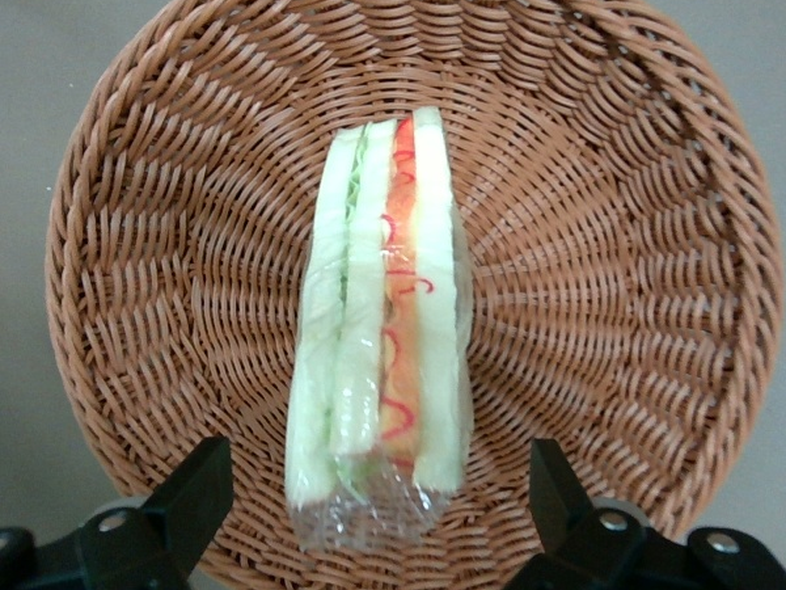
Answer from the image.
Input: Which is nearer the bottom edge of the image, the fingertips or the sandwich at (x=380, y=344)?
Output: the fingertips
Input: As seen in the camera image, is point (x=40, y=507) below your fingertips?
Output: yes
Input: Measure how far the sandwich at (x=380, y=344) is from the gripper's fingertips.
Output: 39 millimeters
